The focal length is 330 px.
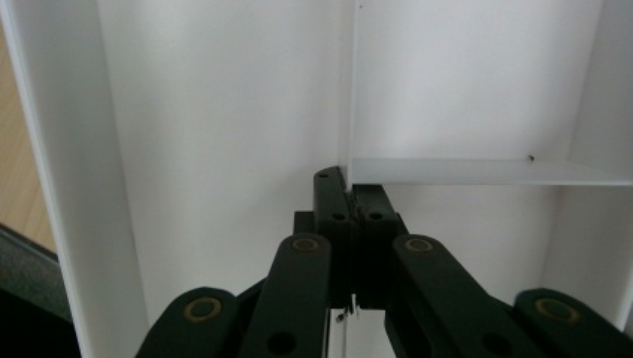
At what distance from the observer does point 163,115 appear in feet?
0.54

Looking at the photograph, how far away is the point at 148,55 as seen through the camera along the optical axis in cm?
15.4

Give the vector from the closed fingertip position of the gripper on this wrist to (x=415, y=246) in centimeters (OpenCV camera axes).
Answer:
(1.3, 0.8, -4.0)

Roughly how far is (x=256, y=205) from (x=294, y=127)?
4.6 centimetres

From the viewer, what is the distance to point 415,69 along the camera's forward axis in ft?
0.48

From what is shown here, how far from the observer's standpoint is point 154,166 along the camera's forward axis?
168 millimetres

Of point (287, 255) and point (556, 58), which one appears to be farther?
point (556, 58)

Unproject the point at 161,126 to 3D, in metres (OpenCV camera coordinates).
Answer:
(-0.079, -0.027, 0.164)

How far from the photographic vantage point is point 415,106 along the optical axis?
0.15 metres

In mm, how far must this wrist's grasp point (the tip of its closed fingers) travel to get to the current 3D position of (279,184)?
64

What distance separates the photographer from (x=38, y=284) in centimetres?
106.3

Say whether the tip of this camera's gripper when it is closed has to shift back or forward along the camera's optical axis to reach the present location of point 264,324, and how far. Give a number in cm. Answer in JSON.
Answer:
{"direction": "back", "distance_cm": 6.2}

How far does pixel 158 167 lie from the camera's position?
0.552 feet

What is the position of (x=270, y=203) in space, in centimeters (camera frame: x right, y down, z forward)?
(-2.4, 1.3, 17.3)

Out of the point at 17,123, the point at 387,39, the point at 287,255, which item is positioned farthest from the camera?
the point at 17,123

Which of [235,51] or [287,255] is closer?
[287,255]

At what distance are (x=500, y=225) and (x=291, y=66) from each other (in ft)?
0.45

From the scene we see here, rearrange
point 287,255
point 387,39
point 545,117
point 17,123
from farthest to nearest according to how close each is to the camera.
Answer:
point 17,123 > point 545,117 > point 387,39 > point 287,255

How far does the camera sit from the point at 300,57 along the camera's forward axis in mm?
150

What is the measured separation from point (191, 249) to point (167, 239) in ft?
0.05

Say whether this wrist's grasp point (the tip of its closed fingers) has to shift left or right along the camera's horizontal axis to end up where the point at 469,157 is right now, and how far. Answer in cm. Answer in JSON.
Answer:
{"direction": "right", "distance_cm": 6.7}

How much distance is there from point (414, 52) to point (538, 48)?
5.8cm

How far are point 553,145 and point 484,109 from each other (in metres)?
0.04

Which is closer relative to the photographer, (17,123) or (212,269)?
(212,269)

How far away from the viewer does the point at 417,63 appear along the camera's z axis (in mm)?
144

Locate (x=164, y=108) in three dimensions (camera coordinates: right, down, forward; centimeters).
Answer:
(-7.6, -3.6, 16.3)
